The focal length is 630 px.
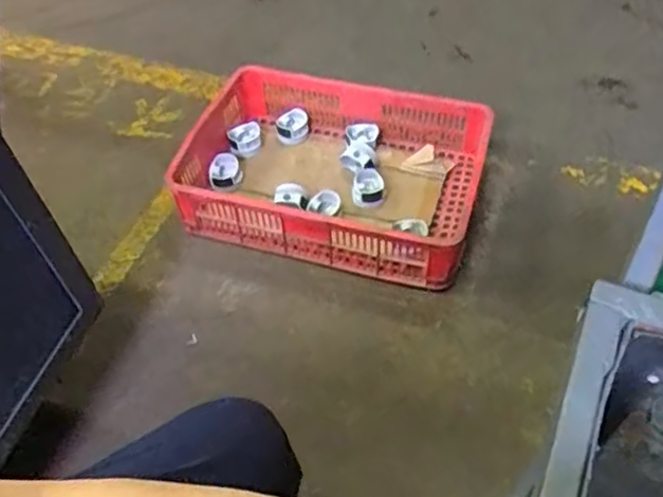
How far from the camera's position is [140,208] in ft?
4.644

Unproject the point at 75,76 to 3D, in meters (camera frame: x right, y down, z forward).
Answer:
(-0.672, -0.451, 1.676)

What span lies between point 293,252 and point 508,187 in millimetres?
512

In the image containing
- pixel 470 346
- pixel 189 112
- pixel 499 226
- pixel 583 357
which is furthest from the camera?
pixel 189 112

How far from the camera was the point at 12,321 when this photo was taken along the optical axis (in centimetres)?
82.6

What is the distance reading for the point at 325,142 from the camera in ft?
4.975

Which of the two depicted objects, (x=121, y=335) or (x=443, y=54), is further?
(x=443, y=54)

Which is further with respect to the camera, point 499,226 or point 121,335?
point 499,226

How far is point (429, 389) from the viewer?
1.134 m

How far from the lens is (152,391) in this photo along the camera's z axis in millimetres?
1171

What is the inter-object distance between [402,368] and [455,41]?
1.060 meters

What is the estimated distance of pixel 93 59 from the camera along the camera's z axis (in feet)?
5.649

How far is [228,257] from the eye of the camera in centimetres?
131.9

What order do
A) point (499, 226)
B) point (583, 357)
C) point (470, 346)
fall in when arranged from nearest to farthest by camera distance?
point (583, 357), point (470, 346), point (499, 226)

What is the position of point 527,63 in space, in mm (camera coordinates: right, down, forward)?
(519, -489, 1668)

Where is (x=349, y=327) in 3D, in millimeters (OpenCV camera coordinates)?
(35, 154, 1236)

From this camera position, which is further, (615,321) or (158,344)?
(158,344)

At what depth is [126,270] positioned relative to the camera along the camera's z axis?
1.282 metres

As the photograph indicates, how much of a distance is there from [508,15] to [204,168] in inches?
37.45

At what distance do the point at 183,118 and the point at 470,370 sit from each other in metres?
0.948

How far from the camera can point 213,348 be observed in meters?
1.223

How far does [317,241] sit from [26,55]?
99.8cm

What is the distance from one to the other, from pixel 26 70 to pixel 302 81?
0.740m
